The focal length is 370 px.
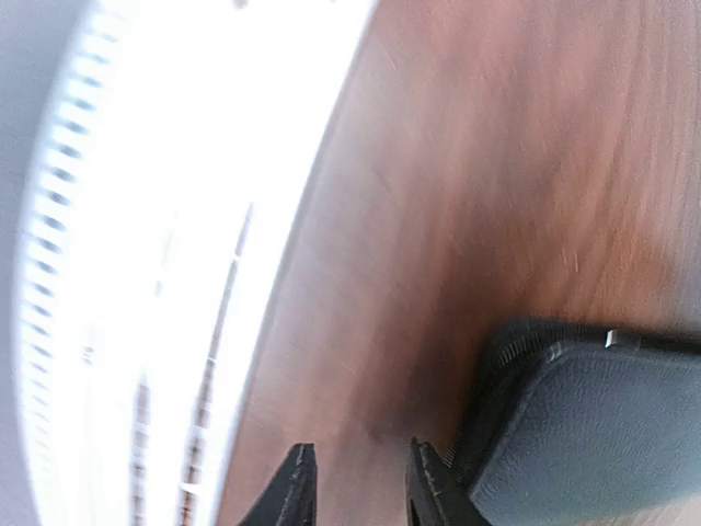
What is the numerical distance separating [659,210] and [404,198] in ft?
0.43

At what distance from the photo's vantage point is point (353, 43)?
0.13 m

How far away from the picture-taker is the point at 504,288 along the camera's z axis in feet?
0.47

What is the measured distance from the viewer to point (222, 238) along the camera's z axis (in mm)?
138

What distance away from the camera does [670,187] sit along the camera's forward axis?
138mm

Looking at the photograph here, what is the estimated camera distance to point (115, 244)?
0.14 m

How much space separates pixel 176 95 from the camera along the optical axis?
0.13 m

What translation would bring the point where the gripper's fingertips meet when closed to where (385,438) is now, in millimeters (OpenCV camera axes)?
(11, 23, 56)

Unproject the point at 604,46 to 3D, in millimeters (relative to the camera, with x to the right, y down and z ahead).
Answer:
(119, -103, 130)

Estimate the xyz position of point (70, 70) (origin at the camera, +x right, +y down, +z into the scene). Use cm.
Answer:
(-14.0, -9.3, 12.8)

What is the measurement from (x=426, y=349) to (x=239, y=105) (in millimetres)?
122

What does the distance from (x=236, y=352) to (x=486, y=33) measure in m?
0.17

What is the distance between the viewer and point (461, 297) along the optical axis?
0.466ft

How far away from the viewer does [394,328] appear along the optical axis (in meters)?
0.14

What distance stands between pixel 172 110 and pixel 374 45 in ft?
0.28

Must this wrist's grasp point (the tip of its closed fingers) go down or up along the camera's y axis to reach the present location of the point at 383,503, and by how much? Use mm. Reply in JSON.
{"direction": "down", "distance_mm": 62}

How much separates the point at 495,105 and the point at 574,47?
0.185 ft

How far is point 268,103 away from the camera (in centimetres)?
13.3

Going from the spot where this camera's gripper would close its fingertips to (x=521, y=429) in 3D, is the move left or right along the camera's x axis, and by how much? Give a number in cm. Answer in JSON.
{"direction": "right", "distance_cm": 7.0}

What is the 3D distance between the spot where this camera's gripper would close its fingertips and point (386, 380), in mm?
55

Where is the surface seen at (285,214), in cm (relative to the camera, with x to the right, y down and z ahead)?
(-2.7, -1.8, 13.8)

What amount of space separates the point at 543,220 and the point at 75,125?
0.699ft
